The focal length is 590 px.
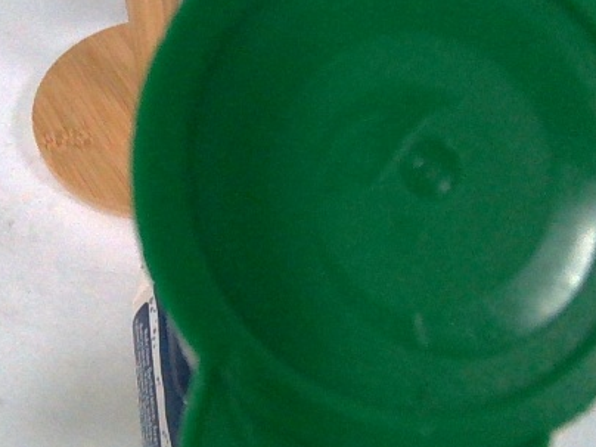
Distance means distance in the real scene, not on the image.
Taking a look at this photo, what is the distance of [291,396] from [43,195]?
0.238 meters

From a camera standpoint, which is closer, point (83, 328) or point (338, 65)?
point (338, 65)

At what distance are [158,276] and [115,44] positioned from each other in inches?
10.71

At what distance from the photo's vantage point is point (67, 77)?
0.281 meters

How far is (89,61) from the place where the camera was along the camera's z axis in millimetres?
287

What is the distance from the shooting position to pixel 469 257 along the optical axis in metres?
0.059

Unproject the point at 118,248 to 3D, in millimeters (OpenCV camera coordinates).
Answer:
(-78, 11, 251)

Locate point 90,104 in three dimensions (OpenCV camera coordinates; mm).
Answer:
(-99, -57, 273)

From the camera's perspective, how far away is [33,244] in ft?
0.809

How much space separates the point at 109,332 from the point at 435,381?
19.6cm

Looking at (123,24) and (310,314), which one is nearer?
(310,314)

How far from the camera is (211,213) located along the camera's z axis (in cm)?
5.6

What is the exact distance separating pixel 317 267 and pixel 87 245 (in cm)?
21.3

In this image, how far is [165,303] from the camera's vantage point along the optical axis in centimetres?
5.4

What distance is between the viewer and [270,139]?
0.058m

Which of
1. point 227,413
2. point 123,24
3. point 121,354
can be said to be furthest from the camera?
point 123,24

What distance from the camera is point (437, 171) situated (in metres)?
0.059

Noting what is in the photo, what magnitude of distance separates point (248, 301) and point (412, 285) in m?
0.016

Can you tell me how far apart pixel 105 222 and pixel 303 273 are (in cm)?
21.8

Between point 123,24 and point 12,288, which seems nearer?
point 12,288

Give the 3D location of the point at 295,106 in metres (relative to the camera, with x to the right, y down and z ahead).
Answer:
(0.000, -0.011, 0.058)

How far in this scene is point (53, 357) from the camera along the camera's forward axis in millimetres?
221

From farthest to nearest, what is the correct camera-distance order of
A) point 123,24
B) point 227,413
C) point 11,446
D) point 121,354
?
point 123,24 → point 121,354 → point 11,446 → point 227,413
